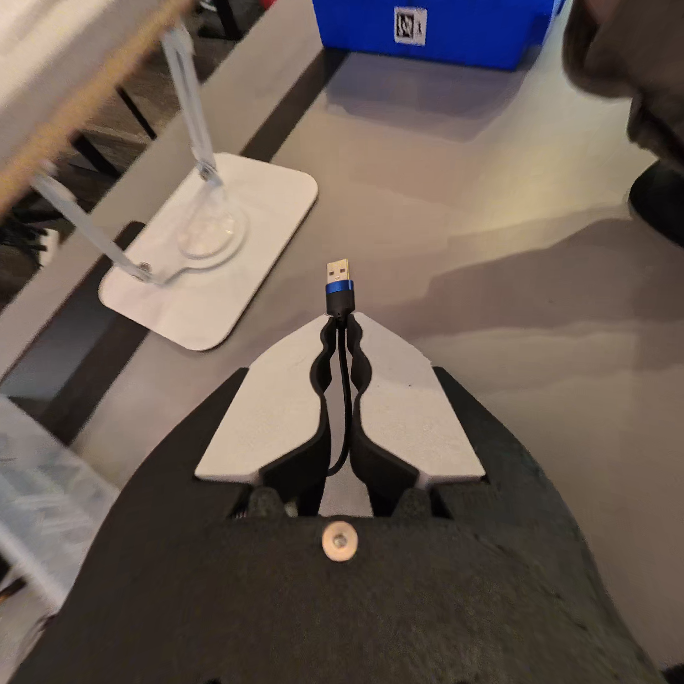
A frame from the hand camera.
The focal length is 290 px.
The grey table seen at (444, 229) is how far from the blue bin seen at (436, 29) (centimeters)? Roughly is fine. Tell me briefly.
That's roughly 26 cm.
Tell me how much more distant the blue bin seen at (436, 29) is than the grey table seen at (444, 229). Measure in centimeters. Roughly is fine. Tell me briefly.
6 cm more distance.
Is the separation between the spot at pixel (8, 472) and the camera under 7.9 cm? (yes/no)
No
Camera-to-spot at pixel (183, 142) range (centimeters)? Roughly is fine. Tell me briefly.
Somewhere near 38 cm.
